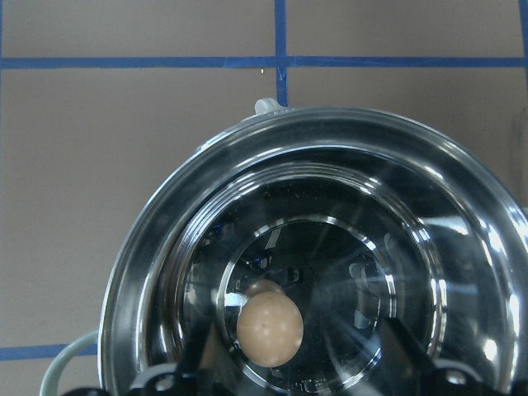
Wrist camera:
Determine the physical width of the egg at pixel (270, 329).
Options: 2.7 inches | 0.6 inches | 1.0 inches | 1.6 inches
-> 1.6 inches
